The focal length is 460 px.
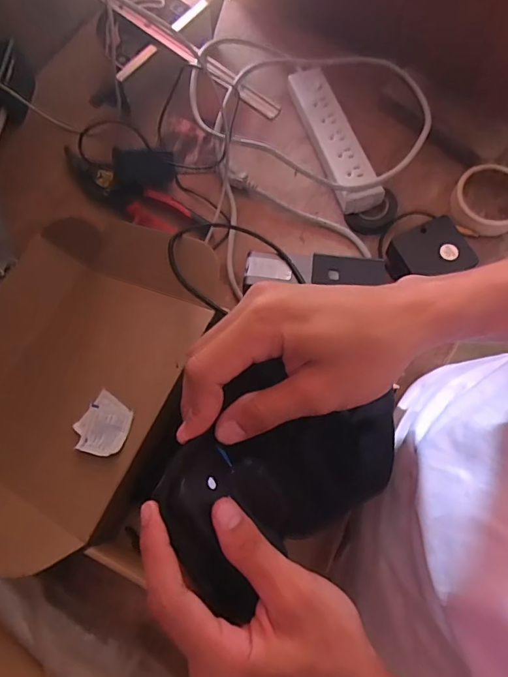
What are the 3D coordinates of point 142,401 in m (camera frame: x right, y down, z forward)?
(-0.113, 0.064, 0.463)

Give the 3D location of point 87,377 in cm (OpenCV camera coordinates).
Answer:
(-18.4, 4.4, 50.3)

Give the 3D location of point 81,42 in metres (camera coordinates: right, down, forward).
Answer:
(-0.253, -0.435, 0.667)

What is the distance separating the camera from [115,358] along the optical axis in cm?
49.8

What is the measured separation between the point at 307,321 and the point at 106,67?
61.8cm

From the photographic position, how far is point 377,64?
628 millimetres

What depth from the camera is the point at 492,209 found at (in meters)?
0.60

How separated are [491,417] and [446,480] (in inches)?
2.15

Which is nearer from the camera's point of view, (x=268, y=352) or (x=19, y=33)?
(x=268, y=352)

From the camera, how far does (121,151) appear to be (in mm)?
574

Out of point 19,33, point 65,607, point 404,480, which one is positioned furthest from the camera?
point 19,33

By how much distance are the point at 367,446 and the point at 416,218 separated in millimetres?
356

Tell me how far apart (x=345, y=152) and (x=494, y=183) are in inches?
7.77

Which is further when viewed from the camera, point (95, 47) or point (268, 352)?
point (95, 47)

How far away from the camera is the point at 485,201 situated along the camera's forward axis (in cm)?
59.7

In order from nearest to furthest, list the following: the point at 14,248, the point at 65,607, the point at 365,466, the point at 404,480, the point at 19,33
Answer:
the point at 365,466 < the point at 404,480 < the point at 65,607 < the point at 14,248 < the point at 19,33

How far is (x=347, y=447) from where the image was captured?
0.999 ft

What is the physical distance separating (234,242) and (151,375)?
18.9cm

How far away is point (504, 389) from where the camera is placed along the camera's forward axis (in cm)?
34.4

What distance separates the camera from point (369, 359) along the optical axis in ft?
0.76

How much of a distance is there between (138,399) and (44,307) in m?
0.21

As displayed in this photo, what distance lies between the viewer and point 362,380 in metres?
0.23
